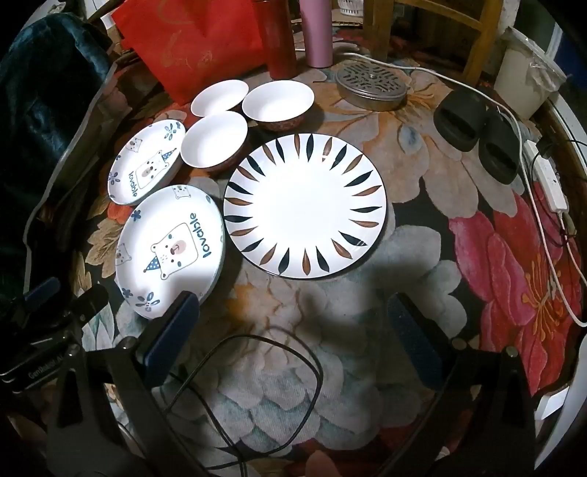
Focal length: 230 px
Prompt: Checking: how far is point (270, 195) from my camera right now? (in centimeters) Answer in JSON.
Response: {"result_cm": 29.7}

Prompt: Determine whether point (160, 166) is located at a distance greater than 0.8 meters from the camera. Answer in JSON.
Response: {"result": false}

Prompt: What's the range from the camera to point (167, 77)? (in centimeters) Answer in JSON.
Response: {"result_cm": 33.0}

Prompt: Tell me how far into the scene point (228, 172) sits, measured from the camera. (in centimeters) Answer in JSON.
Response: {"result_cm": 32.3}

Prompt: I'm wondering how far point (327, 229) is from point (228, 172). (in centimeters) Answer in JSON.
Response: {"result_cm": 17.2}

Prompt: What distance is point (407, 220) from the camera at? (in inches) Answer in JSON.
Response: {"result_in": 10.5}

